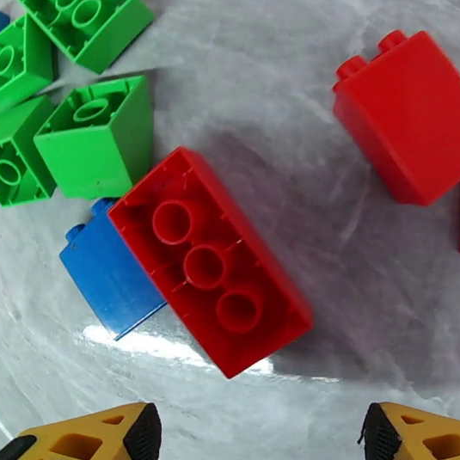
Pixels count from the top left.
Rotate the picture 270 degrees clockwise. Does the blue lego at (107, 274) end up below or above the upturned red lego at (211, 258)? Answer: below
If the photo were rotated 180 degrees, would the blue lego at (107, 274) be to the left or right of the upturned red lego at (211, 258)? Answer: right
